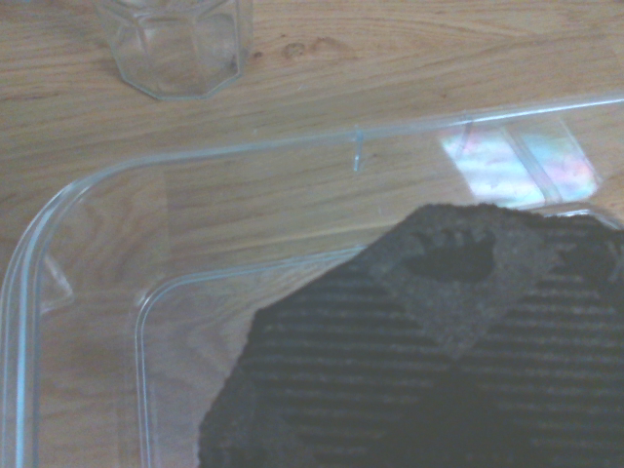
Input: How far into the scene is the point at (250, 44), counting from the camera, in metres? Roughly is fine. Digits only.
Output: 0.30
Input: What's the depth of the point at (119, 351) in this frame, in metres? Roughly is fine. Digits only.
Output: 0.23
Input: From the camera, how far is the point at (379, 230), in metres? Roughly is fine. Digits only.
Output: 0.26
